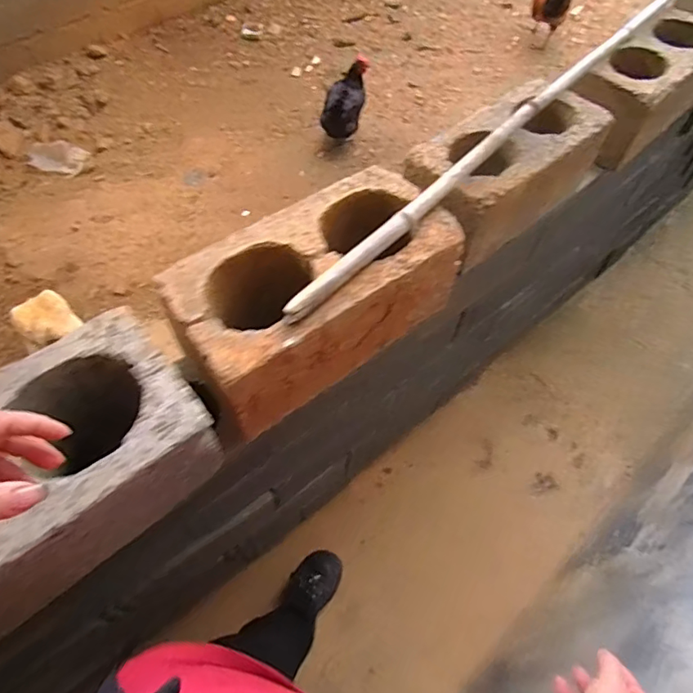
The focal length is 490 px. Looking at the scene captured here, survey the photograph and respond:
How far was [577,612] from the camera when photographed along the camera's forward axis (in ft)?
3.332

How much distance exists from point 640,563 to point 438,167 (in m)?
0.845

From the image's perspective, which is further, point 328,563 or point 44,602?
point 328,563

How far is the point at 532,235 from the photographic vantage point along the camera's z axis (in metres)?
0.935

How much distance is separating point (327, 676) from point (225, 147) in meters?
2.281

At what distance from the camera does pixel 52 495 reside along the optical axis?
0.452m

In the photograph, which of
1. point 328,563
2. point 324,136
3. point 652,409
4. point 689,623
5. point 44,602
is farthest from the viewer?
point 324,136

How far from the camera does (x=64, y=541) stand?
1.529 ft

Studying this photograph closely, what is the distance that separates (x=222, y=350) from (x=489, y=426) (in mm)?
1175

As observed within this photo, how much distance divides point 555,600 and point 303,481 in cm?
62.6

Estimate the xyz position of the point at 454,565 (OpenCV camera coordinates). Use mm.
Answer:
(283, 570, 1339)

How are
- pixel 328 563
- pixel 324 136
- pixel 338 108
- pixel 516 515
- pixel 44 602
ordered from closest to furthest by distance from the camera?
pixel 44 602
pixel 328 563
pixel 516 515
pixel 338 108
pixel 324 136

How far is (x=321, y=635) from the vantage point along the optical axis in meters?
1.252

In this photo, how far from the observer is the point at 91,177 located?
2324 mm

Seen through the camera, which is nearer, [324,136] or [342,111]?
[342,111]

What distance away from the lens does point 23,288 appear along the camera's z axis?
200.6cm

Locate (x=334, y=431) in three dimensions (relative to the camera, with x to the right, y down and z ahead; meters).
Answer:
(-0.024, 0.162, 0.968)

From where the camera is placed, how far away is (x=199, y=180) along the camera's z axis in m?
2.370

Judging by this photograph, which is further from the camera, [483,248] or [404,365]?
[404,365]

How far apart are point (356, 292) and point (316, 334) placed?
7.0 centimetres

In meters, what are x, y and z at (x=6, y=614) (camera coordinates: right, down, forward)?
(-0.338, 0.266, 0.502)

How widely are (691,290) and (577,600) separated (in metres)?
1.358

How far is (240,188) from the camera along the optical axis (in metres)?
2.342
